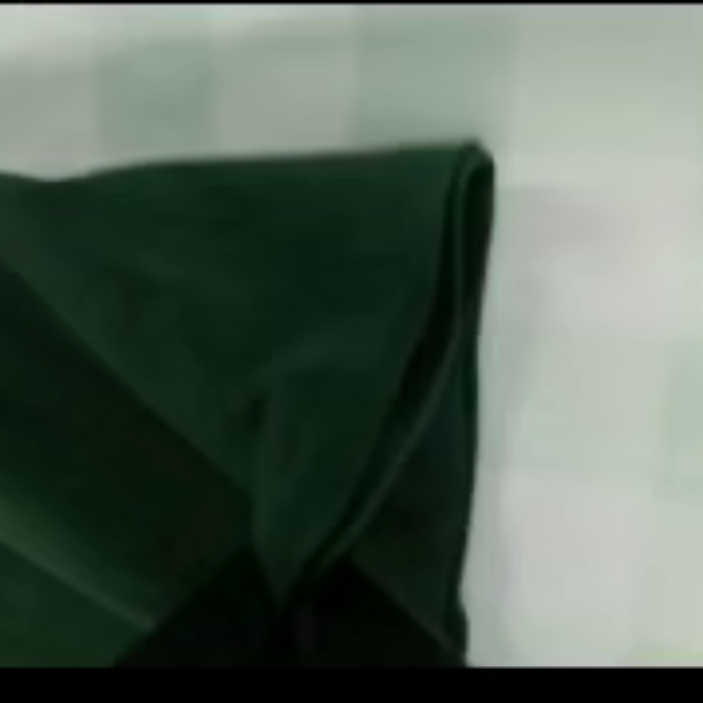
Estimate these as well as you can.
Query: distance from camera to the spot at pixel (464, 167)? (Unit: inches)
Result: 8.9 in
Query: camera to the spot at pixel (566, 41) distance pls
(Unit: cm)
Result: 21.4 cm
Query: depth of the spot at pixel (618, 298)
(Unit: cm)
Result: 22.3 cm
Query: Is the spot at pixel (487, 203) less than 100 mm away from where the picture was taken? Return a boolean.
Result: false
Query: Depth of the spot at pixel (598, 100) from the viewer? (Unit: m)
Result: 0.214 m
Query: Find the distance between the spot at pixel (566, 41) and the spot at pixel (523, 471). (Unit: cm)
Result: 10.7 cm
